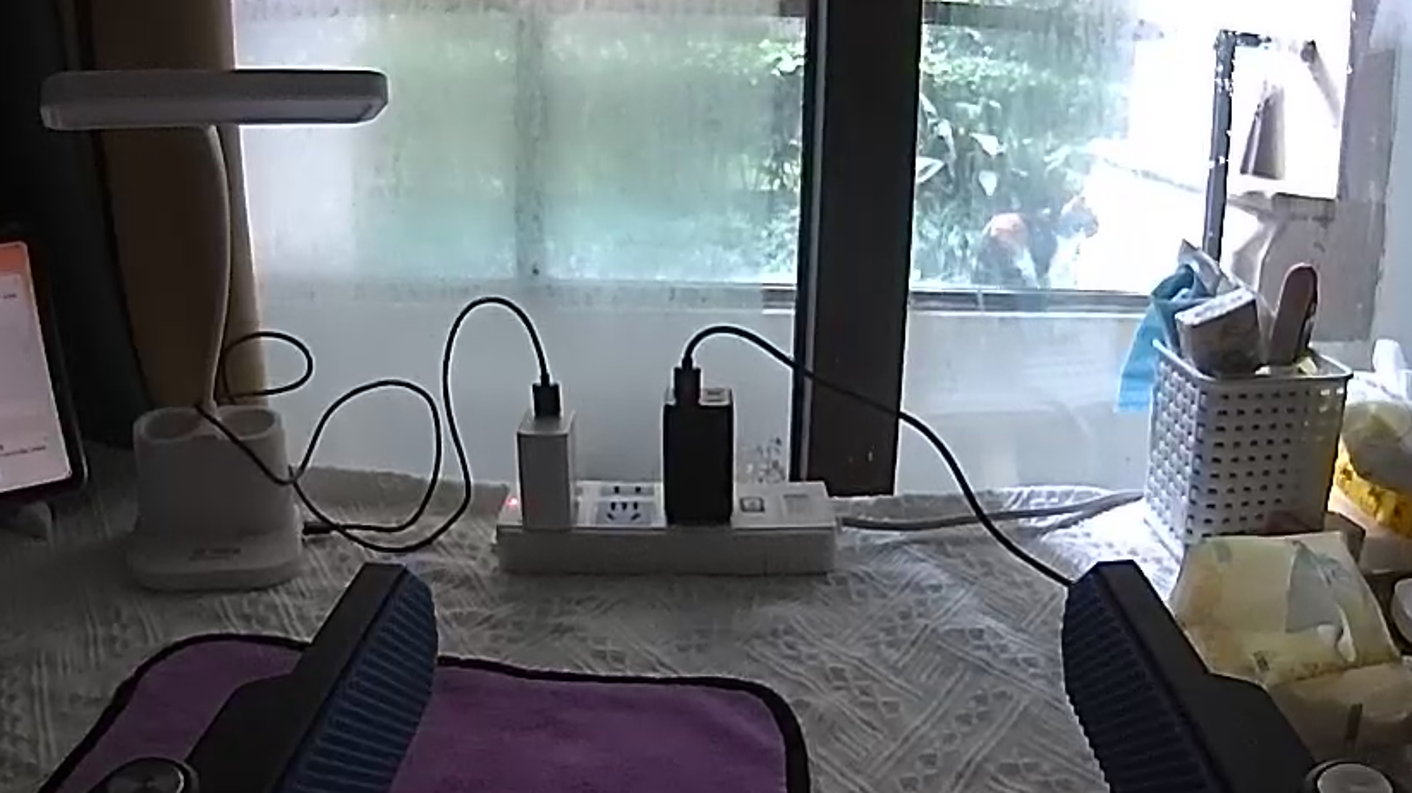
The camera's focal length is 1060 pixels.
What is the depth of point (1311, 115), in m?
0.773
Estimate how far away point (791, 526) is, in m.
0.579
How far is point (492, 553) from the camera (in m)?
0.587
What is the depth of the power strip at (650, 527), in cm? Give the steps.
Real span ≈ 19.0 cm
Opposite edges: (495, 527), (837, 527)
Span in the image = 837 − 495 = 342 px
Distance from the camera = focal length × real span ÷ span in the image = 1060 × 19.0 ÷ 342 = 58.9 cm
